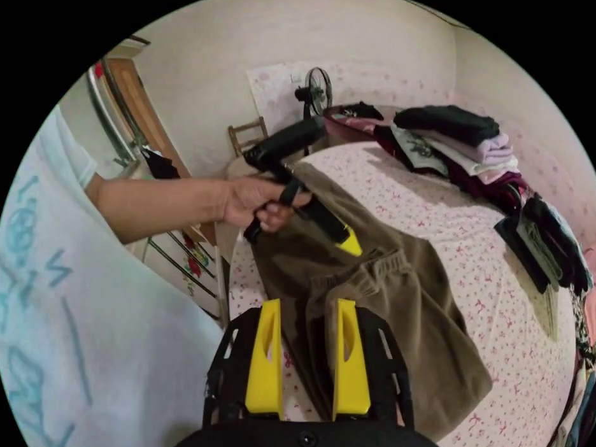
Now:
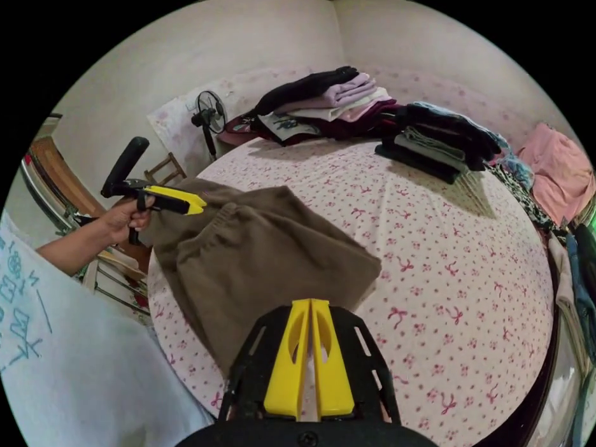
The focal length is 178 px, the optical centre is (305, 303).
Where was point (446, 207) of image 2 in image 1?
[532, 322]
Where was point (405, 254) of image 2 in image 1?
[498, 366]
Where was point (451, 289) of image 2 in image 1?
[509, 406]
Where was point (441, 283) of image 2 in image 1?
[507, 399]
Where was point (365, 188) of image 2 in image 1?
[488, 275]
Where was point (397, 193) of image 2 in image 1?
[507, 293]
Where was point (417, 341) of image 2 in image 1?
[475, 442]
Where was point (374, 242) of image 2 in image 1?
[483, 348]
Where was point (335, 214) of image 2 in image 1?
[463, 299]
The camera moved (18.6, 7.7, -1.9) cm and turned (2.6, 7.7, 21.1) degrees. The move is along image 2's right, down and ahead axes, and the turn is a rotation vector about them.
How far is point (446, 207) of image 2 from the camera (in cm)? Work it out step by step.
Same point in image 1: (532, 322)
Lens distortion: too large to triangulate
Depth by eye ≈ 29.5 cm
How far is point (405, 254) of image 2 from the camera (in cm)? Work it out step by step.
Same point in image 1: (498, 366)
Lens distortion: too large to triangulate
Depth by eye ≈ 26.3 cm
